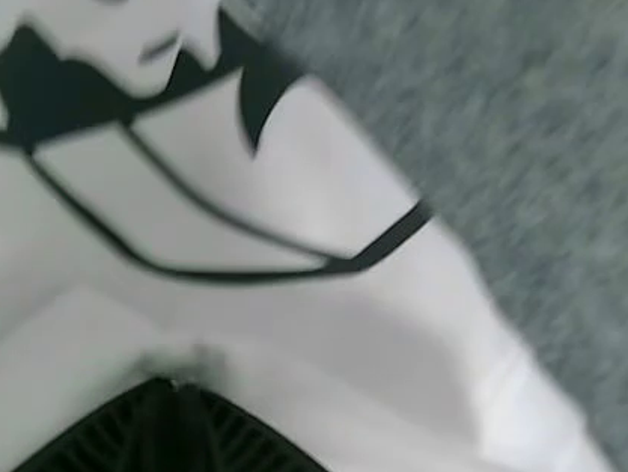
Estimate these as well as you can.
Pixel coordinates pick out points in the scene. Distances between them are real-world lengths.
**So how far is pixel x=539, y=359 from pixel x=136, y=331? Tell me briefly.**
10.6 cm or so.

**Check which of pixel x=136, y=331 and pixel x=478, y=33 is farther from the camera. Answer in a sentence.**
That's pixel x=478, y=33.

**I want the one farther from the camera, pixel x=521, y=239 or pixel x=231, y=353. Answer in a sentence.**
Pixel x=521, y=239 is deeper.

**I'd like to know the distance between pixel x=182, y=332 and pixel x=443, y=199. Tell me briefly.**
Looks like 8.3 cm.

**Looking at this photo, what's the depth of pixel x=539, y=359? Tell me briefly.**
Estimated at 18.4 cm.

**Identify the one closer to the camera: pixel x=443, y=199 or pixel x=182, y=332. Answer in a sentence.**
Pixel x=182, y=332 is closest.

